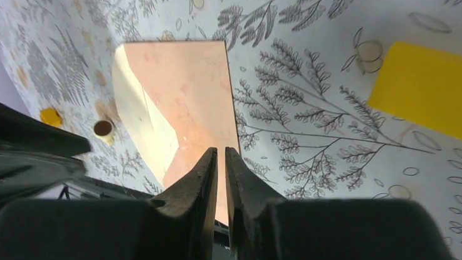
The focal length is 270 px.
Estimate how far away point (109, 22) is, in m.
0.24
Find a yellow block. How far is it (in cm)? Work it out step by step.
Pixel: (429, 88)
Edge pixels: (426, 126), (451, 53)
Size in the image = √((451 − 426)² + (126 − 53)²) = 77 px
Real size ≈ 2.6 cm
Depth = focal length × real size ÷ size in the image = 270 × 2.6 ÷ 77 = 9.1 cm
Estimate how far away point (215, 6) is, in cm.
15.3
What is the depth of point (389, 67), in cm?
9.9
